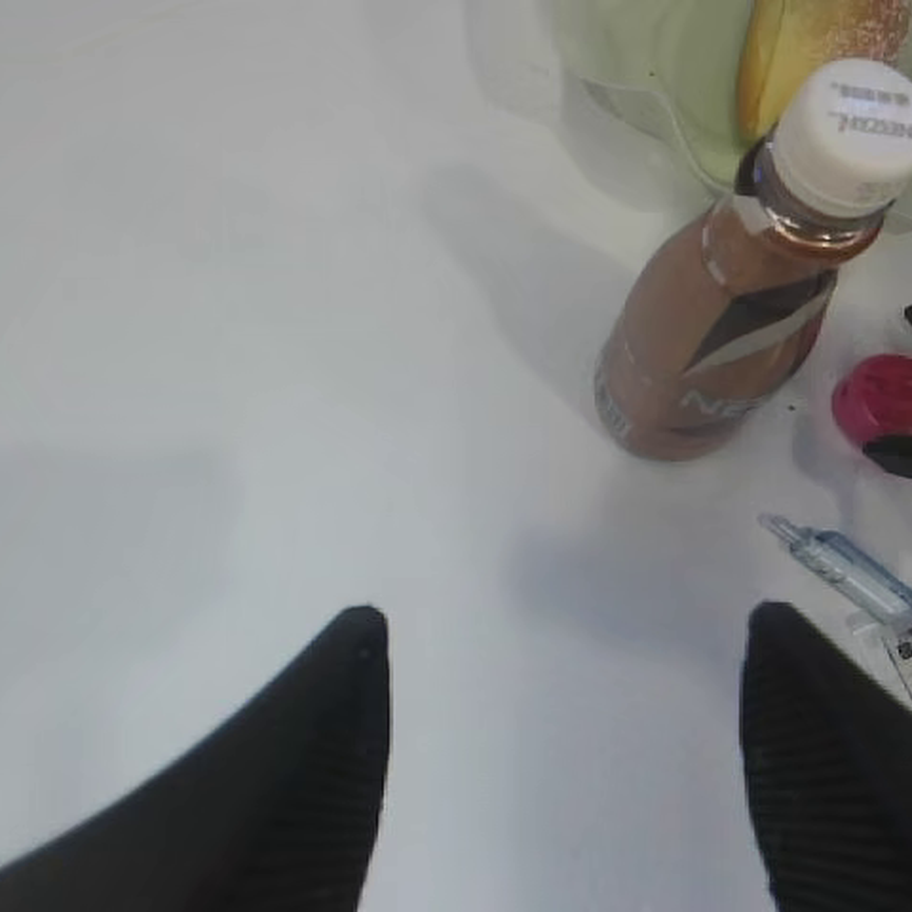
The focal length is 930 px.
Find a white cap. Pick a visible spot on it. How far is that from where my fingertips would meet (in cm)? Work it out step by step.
Where the fingertips would meet: pixel (567, 672), depth ≈ 12.0 cm
White cap: pixel (855, 132), depth ≈ 20.1 cm
Ahead = object depth − fingertip depth = 20.1 − 12.0 = 8.1 cm
Right of the fingertips ≈ 6.3 cm
Down from the fingertips ≈ -9.5 cm
Distance = √(ahead² + right² + down²) = √(8.1² + 6.3² + (-9.5)²) = 14.0 cm
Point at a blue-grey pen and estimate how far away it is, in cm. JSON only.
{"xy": [825, 551], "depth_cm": 33.5}
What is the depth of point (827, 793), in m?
0.09
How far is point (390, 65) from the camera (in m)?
0.39
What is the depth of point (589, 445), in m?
0.34
